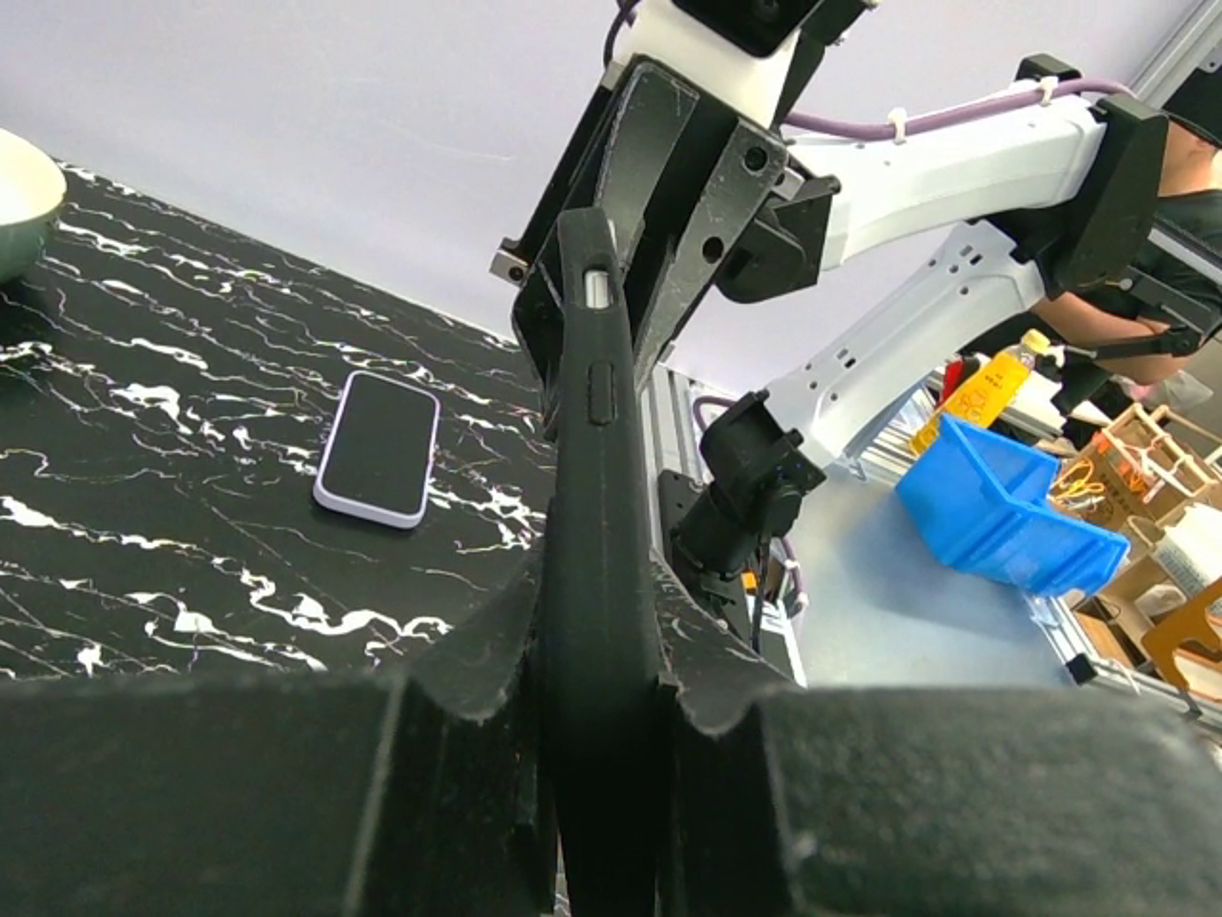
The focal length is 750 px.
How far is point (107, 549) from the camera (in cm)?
40.9
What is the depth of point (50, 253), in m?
0.561
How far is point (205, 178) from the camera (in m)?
0.725
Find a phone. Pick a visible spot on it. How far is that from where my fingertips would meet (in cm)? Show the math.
Where the fingertips would meet: pixel (604, 562), depth ≈ 14.9 cm
Phone: pixel (375, 469), depth ≈ 53.3 cm
Forward = object depth - fingertip depth = 53.3 - 14.9 = 38.4 cm
Right of the fingertips ≈ -16.9 cm
Down from the fingertips ≈ -1.7 cm
Distance = √(forward² + right² + down²) = √(38.4² + (-16.9)² + (-1.7)²) = 42.0 cm
